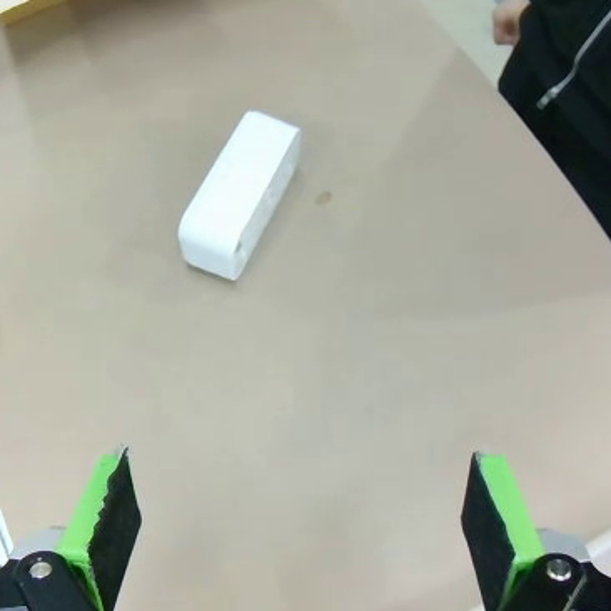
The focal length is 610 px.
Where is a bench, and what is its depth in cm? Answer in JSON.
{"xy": [401, 348], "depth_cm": 48.6}
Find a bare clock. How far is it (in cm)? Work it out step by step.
Pixel: (241, 191)
Endpoints: (198, 270), (278, 119)
Size in the image = √((278 - 198)² + (270 - 119)²) = 171 px
Real size ≈ 14.0 cm
Distance = focal length × real size / size in the image = 610 × 14.0 / 171 = 49.9 cm
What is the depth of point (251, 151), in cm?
47.6
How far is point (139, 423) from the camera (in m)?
0.460
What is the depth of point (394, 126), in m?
0.577
